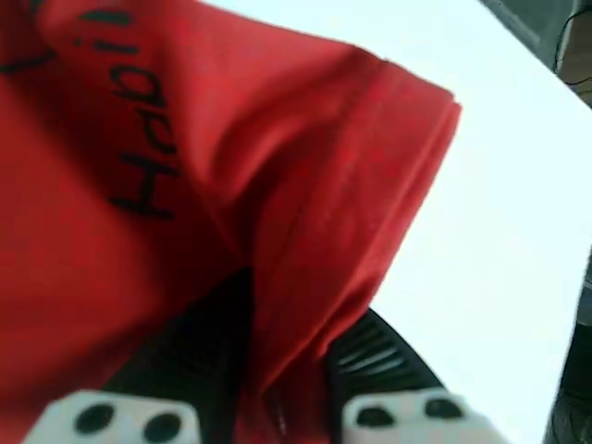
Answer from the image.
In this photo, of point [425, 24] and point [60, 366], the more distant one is point [425, 24].
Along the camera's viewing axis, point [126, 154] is 5.3 inches out.
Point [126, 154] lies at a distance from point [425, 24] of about 8.8 inches.
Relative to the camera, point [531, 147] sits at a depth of 12.8 inches.
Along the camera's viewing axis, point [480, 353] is 12.0 inches out.
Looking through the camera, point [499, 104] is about 12.1 inches away.
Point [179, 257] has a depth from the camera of 5.6 inches.
